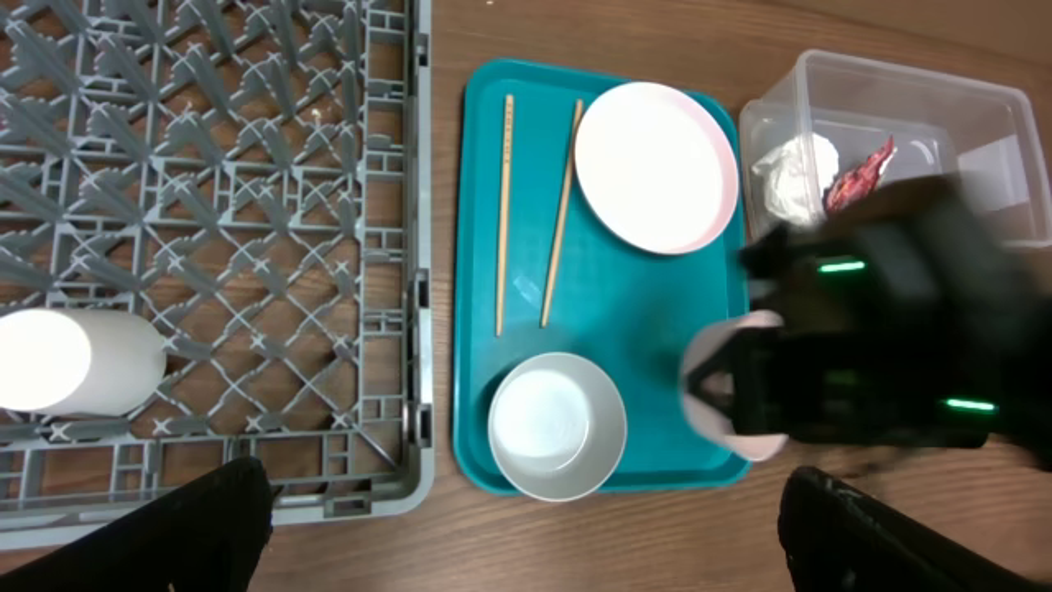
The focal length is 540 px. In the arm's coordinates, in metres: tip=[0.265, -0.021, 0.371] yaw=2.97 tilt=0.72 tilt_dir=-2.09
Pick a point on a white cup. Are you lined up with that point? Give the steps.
White cup: at (83, 356)
Where the gripper would land if lowered vertically: (398, 426)
Error right in the image ≈ -0.187 m
Error up in the image ≈ 0.041 m
Image right, in the arm's axes = (cos(yaw), sin(yaw)) = (cos(2.97), sin(2.97)) = (-0.985, 0.171)
Image up, in the arm's axes = (-sin(yaw), cos(yaw)) = (-0.171, -0.985)
Move = error right * image right + error up * image up = -0.187 * (-0.985, 0.171) + 0.041 * (-0.171, -0.985) = (0.177, -0.072) m
Goal = tip + move = (0.265, -0.021) + (0.177, -0.072) = (0.442, -0.093) m
Length of the move = sqrt(0.177^2 + (-0.072)^2) = 0.191 m
Lined up (within 0.02 m)? 0.191 >= 0.02, so no
